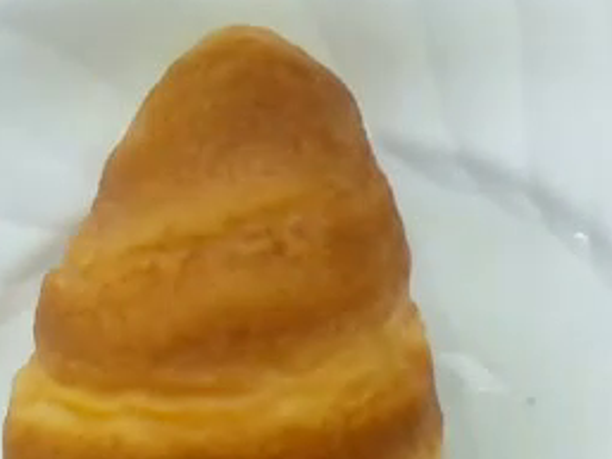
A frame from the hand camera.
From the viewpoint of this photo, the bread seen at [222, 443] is 9.9 cm away.
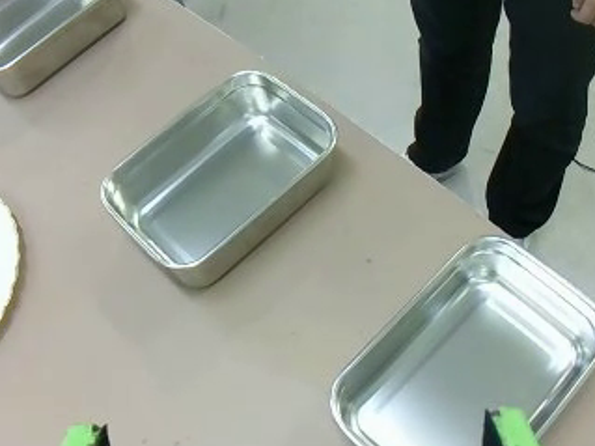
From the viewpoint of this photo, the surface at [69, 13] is 74.6 cm away.
